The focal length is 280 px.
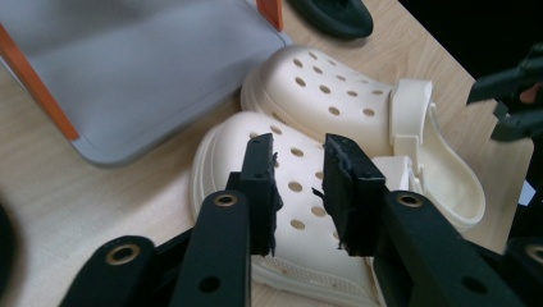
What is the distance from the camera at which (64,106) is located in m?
0.206

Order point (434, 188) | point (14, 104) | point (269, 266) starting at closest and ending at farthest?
point (269, 266) < point (14, 104) < point (434, 188)

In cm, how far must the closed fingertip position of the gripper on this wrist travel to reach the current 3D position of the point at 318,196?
8.1

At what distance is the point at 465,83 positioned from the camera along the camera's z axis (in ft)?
1.496

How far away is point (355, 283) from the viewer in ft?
0.569

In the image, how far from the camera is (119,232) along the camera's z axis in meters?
0.194

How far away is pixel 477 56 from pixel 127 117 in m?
0.687

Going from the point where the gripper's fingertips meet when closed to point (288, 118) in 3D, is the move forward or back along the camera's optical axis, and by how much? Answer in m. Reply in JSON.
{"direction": "forward", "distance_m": 0.114}

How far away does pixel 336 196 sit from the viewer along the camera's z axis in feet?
0.303

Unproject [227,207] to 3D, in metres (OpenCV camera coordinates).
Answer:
(-0.011, 0.014, 0.071)

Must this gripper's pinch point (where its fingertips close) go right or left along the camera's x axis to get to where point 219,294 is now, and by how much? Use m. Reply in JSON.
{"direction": "left", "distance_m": 0.019}

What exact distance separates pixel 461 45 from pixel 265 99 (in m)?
0.578

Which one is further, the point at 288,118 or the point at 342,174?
the point at 288,118

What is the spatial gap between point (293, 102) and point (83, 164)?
0.539ft

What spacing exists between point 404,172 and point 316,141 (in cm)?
6.9

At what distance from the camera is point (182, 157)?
0.232 metres

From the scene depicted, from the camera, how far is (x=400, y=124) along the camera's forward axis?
209mm

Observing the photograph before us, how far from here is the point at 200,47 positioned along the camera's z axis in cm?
27.3

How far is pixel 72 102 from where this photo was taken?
0.209 m

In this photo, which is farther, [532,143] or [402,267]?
[532,143]

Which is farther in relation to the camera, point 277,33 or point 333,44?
point 333,44

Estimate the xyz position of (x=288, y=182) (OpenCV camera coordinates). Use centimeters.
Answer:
(1.1, 1.9, 18.4)

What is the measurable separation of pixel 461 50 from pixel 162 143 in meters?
0.656

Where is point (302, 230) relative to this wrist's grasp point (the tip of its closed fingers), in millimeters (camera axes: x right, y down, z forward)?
(9, 45, 58)

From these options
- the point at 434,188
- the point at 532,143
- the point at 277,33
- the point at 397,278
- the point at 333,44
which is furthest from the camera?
the point at 532,143

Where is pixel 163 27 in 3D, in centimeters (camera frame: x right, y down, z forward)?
(-10.5, -12.2, 26.7)

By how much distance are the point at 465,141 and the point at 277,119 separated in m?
0.315
